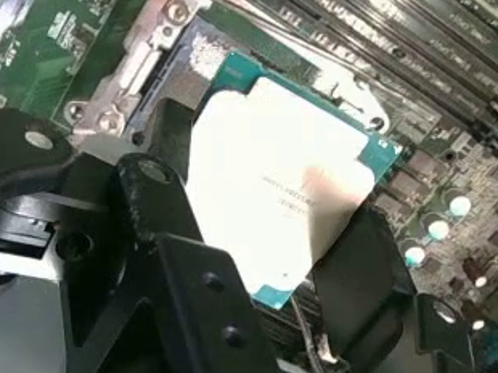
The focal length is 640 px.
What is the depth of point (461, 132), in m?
0.24
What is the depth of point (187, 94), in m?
0.23
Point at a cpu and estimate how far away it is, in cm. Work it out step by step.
Pixel: (273, 195)
Opposite edges: (192, 130), (340, 233)
Size in pixels = √((340 − 192)² + (233 − 130)²) = 180 px
Actual size ≈ 4.3 cm
Distance = focal length × actual size ÷ size in pixels = 640 × 4.3 ÷ 180 = 15.3 cm
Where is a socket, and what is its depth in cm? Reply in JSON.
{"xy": [179, 74], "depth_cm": 22.3}
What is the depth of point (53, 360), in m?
0.23
